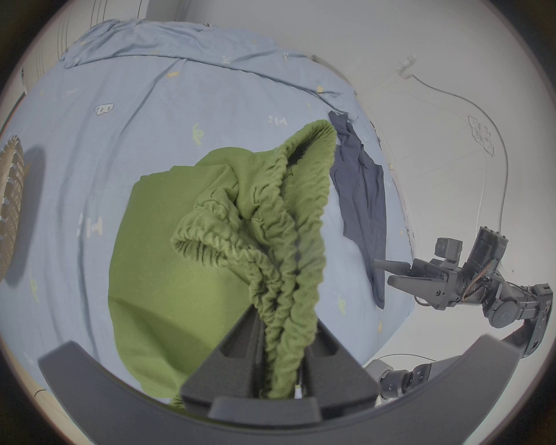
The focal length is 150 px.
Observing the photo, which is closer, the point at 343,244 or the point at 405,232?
the point at 343,244

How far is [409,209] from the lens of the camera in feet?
2.044

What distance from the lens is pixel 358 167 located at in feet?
1.510

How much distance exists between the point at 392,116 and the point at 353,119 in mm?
406

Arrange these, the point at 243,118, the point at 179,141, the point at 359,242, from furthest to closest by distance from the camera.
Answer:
the point at 359,242 → the point at 243,118 → the point at 179,141

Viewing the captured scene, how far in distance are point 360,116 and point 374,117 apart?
0.724 feet

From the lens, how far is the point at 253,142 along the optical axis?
0.287 metres

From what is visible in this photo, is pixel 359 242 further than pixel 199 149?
Yes

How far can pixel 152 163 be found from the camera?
0.184 m

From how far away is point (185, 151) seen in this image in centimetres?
21.4

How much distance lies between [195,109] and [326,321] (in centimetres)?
51.5

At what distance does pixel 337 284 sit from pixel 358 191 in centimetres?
28.0

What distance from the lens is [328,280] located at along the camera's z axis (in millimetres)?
292

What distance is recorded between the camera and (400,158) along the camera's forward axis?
2.150ft

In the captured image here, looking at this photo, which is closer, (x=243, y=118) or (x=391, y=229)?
(x=243, y=118)

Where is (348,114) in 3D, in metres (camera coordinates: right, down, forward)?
(0.325, -0.497, 0.554)

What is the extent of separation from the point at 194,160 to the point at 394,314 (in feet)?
2.439

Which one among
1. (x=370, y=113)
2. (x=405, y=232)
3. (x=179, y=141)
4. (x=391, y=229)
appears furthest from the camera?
(x=370, y=113)

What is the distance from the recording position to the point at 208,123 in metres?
0.247

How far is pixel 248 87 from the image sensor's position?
32.8 centimetres

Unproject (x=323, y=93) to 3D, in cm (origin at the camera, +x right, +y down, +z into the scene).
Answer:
(19.1, -54.6, 49.8)

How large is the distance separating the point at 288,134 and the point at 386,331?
68.3 centimetres

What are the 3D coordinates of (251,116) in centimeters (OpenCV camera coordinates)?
(-6.2, -24.9, 30.4)
